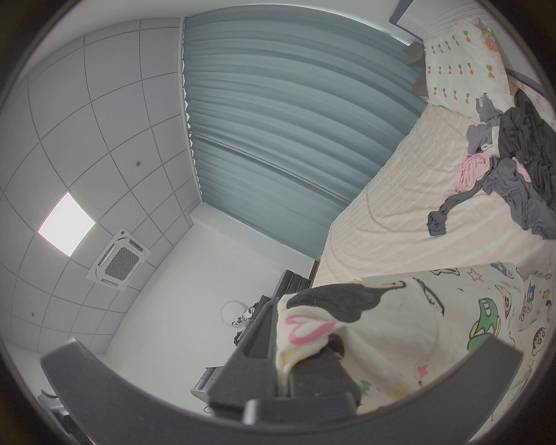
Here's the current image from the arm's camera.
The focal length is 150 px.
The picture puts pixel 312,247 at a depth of 2.76 m.
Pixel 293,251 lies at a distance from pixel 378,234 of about 2.37 m.
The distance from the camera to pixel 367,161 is 1.32 m.
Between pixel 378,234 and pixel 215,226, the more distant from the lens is pixel 215,226.
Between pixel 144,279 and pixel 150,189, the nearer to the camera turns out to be pixel 150,189.
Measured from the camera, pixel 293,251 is 3.05 m away.
